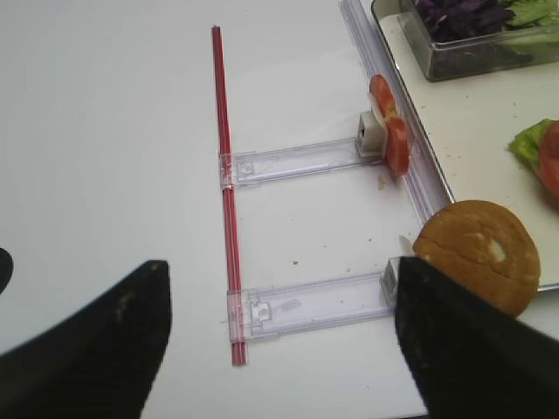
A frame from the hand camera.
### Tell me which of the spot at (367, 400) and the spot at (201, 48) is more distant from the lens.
The spot at (201, 48)

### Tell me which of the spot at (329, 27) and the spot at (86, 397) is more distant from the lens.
The spot at (329, 27)

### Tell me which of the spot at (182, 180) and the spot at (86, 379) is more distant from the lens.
The spot at (182, 180)

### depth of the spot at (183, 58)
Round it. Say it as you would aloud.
Forty-nine centimetres

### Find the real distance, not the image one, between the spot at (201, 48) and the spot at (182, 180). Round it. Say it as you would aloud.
Nineteen centimetres

